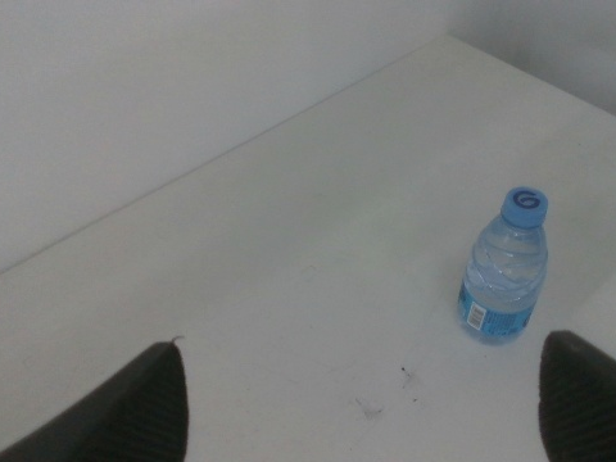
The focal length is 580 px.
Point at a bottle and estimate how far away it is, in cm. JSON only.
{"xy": [503, 280], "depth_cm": 45.7}
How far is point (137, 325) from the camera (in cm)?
56.5
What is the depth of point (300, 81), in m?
0.752
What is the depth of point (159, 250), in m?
0.628
